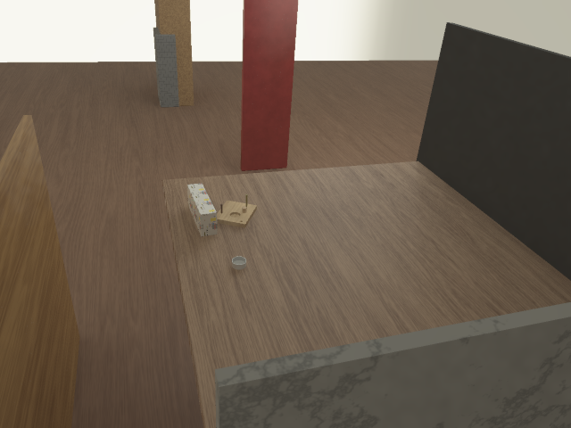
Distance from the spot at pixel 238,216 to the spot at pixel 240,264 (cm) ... 22.0 centimeters
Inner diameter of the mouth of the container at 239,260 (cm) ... 3.2 centimeters
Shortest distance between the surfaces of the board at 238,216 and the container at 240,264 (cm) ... 15.0 centimeters
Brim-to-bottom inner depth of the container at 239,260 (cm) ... 1.1 centimeters
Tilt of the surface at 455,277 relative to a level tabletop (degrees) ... 0°
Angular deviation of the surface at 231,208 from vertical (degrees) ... 88°
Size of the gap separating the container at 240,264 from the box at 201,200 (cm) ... 12.8 centimeters
